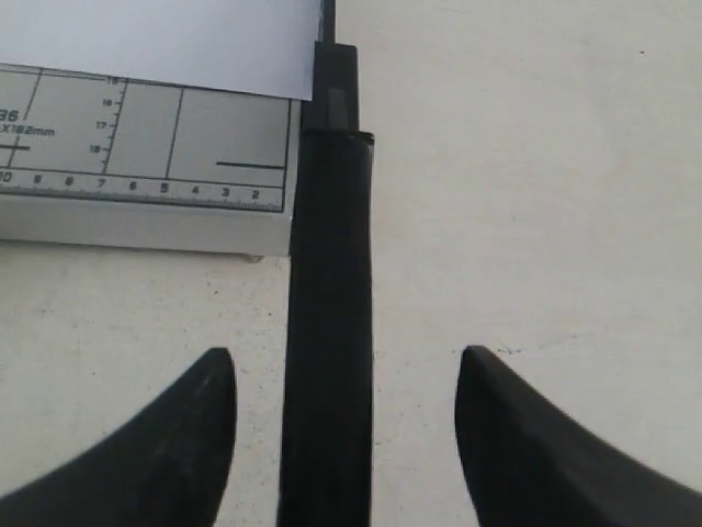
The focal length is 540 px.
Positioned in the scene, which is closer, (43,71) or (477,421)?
(477,421)

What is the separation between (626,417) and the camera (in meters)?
0.204

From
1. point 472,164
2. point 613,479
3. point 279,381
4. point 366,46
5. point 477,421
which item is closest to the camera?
point 613,479

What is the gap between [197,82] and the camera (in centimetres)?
20.2

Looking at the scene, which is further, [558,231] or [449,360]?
[558,231]

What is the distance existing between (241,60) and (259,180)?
0.174ft

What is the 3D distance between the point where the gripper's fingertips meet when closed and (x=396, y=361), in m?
0.087

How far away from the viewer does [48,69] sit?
0.199 m

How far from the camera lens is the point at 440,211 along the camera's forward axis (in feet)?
0.777

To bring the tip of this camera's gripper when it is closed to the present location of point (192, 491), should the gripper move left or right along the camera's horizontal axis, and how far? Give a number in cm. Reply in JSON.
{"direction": "left", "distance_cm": 2.5}

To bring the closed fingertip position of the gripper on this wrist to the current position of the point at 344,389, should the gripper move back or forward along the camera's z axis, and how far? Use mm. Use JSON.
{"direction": "back", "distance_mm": 33}

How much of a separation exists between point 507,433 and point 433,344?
4.73 inches

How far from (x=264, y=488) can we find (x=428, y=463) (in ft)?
0.185

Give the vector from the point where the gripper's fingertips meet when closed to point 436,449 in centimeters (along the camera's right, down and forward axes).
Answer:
(3.1, 4.2, 7.1)

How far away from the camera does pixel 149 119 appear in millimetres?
194

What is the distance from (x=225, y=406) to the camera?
0.106 meters

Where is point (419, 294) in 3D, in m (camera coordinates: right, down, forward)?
(0.028, 0.022, 0.218)

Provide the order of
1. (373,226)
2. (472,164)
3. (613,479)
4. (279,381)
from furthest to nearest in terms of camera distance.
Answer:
(472,164), (373,226), (279,381), (613,479)

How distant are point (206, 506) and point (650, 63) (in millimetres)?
307

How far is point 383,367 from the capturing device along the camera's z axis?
0.203 m

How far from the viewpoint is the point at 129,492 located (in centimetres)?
6.6

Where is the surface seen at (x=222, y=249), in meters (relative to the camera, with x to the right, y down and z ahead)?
(-0.049, 0.004, 0.207)

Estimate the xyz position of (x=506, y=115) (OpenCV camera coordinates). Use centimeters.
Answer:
(7.7, -6.1, 26.6)

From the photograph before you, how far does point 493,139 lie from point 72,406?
20.6cm

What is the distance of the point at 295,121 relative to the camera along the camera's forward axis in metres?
0.200

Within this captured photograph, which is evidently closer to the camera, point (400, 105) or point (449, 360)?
point (449, 360)

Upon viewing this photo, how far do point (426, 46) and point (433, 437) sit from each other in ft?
0.630
